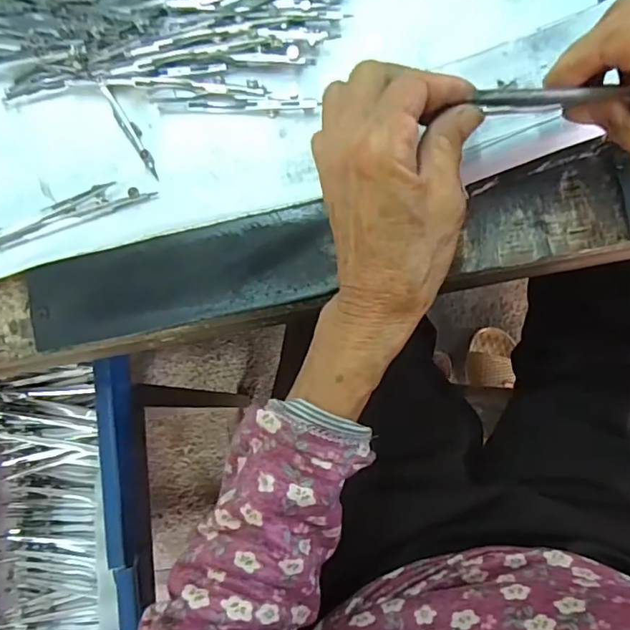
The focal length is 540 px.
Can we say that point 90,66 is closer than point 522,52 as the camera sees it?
No

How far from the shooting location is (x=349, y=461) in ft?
0.785

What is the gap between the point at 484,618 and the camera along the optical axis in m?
0.267

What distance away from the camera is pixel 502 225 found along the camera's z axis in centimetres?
31.4

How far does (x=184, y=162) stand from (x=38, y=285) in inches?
4.62

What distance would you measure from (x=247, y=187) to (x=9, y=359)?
0.185 m

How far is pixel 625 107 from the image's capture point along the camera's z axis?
0.217 meters

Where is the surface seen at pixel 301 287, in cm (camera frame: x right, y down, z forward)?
(-0.8, -1.5, 31.4)

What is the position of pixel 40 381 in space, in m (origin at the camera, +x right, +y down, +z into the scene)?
(-0.242, 0.061, 0.483)

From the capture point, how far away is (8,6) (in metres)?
0.381

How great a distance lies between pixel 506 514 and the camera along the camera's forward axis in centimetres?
36.2

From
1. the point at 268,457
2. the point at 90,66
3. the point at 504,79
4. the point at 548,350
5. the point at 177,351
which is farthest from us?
the point at 177,351

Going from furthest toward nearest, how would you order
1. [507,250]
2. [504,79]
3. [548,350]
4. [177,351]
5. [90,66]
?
1. [177,351]
2. [548,350]
3. [90,66]
4. [507,250]
5. [504,79]

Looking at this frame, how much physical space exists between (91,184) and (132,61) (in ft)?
0.263

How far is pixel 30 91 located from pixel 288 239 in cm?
20.6

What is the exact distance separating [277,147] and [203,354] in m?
0.746

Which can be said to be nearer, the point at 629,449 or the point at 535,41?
the point at 535,41

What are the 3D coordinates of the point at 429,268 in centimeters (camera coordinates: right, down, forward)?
(4.8, -1.9, 22.3)

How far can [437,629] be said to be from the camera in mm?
275

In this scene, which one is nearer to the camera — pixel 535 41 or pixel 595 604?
pixel 595 604

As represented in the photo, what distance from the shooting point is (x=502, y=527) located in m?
0.360

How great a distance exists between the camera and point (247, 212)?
0.326 metres

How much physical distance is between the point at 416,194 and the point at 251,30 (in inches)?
7.75
